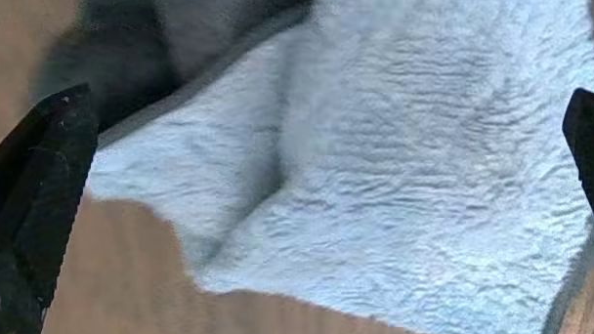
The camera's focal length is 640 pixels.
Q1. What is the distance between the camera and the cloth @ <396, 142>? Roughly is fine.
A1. Approximately 169 millimetres

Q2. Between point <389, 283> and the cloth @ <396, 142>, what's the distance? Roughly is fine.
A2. Approximately 55 millimetres

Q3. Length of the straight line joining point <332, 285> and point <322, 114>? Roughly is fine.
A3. Approximately 63 millimetres

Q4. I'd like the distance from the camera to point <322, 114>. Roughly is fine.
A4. Approximately 166 millimetres

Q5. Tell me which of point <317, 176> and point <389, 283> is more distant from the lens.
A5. Point <389, 283>

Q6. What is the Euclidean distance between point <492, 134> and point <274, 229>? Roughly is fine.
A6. Approximately 67 millimetres

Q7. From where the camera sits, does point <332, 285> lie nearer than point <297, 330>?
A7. Yep

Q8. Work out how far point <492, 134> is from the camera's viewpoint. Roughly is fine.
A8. Approximately 169 millimetres

